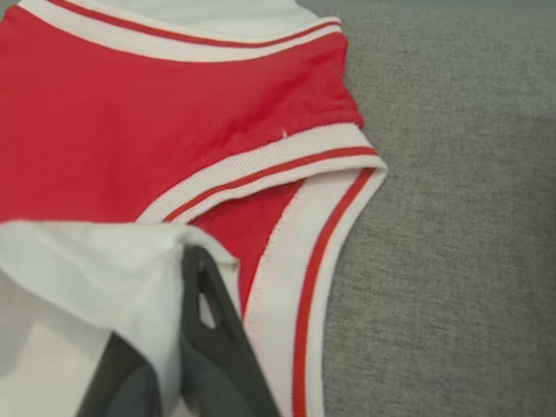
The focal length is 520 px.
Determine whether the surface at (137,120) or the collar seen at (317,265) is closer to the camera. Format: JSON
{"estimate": "collar seen at (317,265)"}
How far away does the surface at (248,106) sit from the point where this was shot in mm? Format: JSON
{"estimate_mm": 188}
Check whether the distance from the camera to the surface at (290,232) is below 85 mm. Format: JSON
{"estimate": false}
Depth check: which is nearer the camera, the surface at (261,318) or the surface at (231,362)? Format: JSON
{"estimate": "surface at (231,362)"}
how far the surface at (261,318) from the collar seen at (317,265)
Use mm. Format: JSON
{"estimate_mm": 25}
